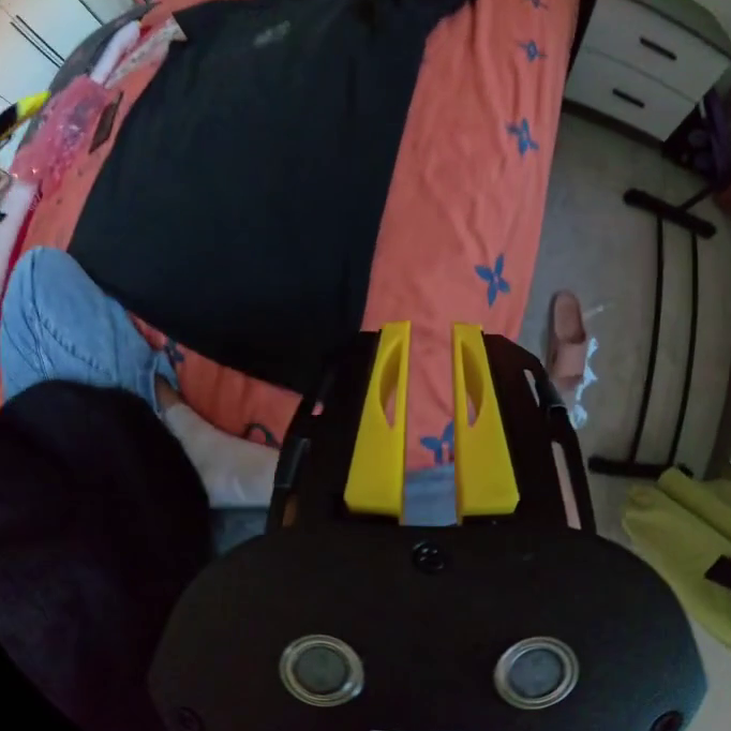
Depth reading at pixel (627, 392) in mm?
around 865 mm
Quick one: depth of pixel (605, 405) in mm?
around 890 mm
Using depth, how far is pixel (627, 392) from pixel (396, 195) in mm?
around 1145 mm
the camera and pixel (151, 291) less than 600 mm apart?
yes
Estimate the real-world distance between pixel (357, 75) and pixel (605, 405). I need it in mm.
around 1232 mm
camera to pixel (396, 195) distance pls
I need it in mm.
around 325 mm
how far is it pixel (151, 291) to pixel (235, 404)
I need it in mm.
around 225 mm
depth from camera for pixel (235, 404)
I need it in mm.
around 409 mm
